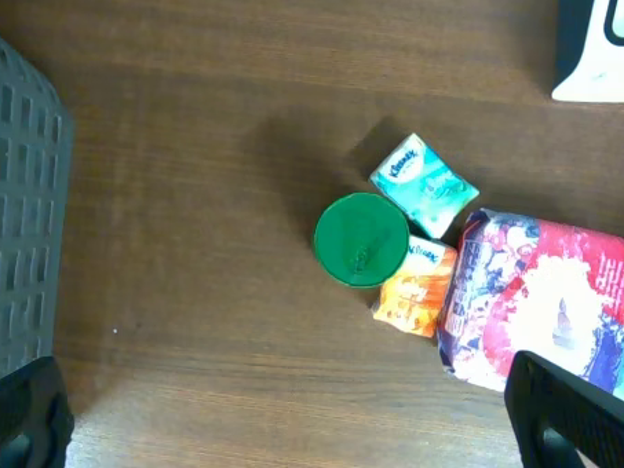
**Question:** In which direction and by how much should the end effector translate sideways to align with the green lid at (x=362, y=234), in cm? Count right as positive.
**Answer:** +5.1

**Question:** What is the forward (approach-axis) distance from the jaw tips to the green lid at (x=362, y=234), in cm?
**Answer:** 20.3

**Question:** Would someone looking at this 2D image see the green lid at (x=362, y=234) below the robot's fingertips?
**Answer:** no

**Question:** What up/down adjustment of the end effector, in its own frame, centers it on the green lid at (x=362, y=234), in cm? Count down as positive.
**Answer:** +7.2

